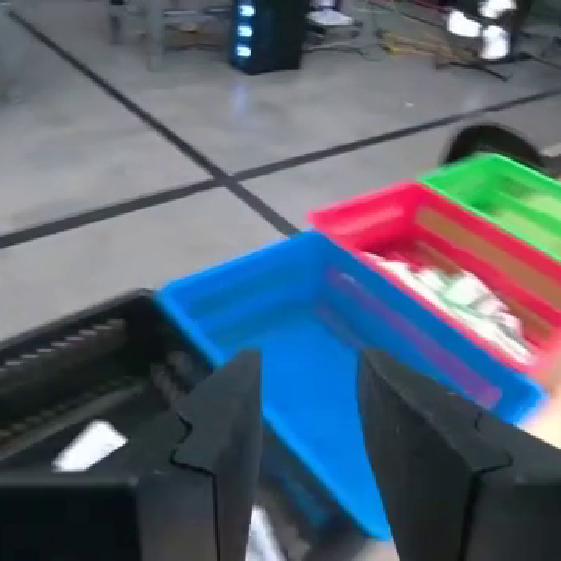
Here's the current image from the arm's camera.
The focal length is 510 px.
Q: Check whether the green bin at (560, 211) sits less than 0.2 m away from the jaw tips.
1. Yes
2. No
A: 2
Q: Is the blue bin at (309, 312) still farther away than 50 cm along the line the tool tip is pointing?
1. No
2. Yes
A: 1
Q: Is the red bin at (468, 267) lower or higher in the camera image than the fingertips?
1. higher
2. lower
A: 1
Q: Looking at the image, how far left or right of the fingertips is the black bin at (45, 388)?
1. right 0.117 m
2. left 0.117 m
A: 2
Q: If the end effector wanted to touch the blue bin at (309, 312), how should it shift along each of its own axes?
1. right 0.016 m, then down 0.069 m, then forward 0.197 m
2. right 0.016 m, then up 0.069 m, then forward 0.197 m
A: 1
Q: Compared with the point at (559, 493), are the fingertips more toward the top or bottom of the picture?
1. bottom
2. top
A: 2
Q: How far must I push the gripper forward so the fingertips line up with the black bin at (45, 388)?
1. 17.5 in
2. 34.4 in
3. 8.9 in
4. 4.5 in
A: 4
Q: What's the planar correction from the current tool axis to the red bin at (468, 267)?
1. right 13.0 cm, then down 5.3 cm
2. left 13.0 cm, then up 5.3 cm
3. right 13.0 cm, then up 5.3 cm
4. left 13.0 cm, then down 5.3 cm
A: 1
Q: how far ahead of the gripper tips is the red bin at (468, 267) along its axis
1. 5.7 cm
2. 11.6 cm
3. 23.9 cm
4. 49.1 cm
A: 3
